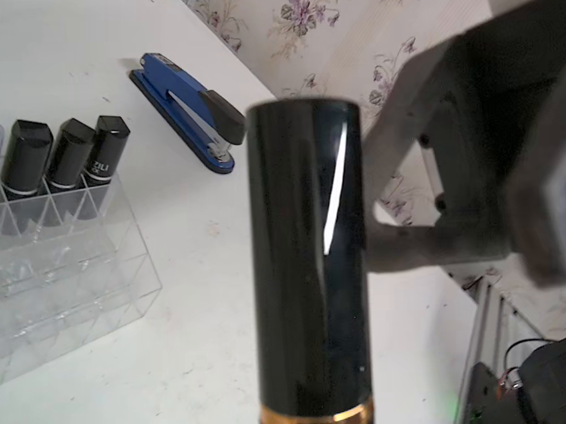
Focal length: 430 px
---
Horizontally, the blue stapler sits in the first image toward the left.
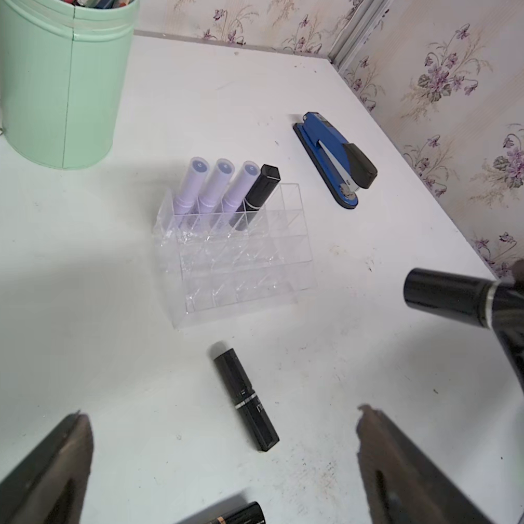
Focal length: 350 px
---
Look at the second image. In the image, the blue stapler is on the right.
